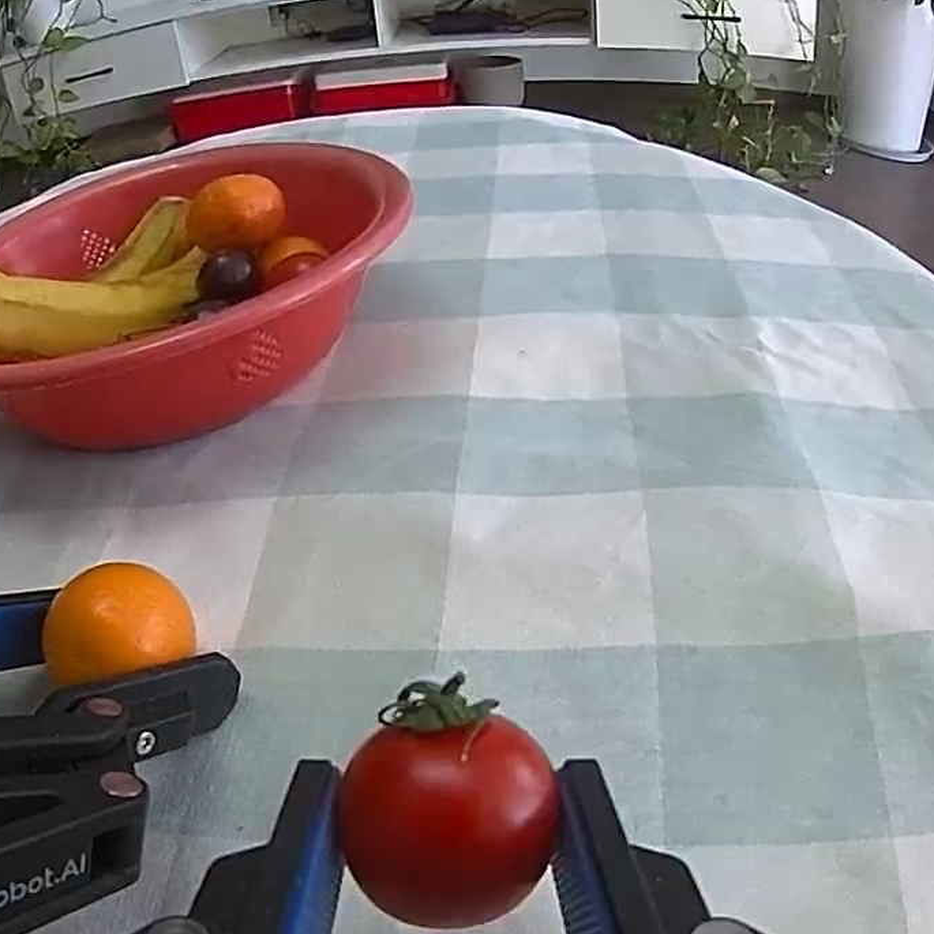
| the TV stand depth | 179 cm |
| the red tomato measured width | 3 cm |
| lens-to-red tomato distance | 10 cm |
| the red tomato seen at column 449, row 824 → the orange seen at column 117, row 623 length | 10 cm |
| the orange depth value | 17 cm |
